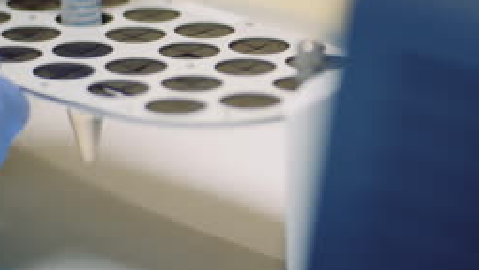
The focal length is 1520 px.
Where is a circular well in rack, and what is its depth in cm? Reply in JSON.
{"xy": [64, 71], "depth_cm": 56.0}
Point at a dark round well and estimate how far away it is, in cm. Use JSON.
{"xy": [117, 89], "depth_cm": 54.6}
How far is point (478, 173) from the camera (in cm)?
31.4
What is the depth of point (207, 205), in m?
0.620
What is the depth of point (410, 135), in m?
0.317
